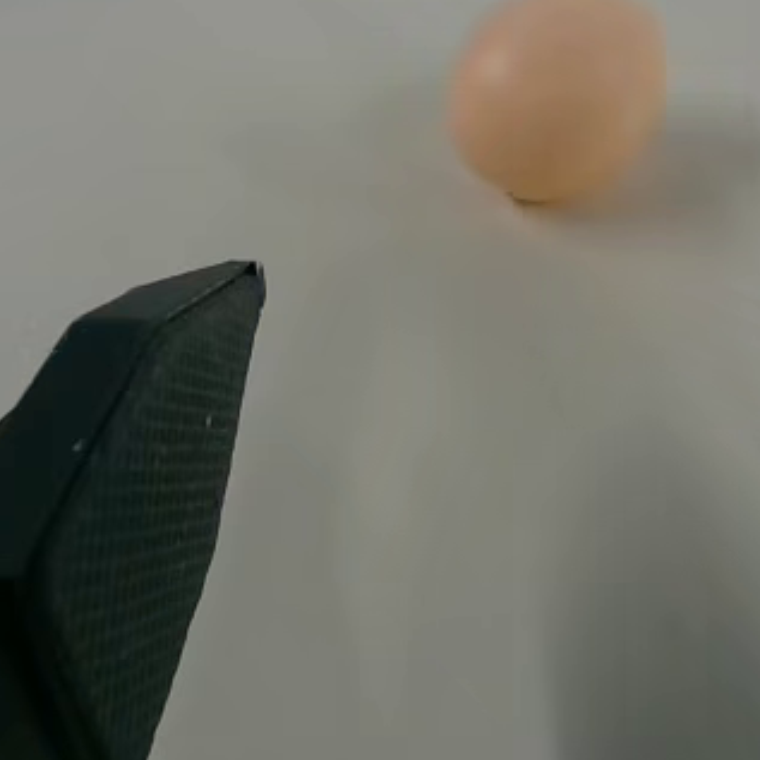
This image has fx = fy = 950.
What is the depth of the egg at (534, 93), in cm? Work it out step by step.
Real size ~ 4.6 cm
Opposite edges: (451, 93), (665, 93)
Size in pixels = 665 - 451 = 214 px
Depth = focal length * real size / size in pixels = 950 * 4.6 / 214 = 20.4 cm
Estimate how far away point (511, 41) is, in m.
0.198
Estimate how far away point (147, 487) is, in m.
0.071
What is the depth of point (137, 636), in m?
0.070
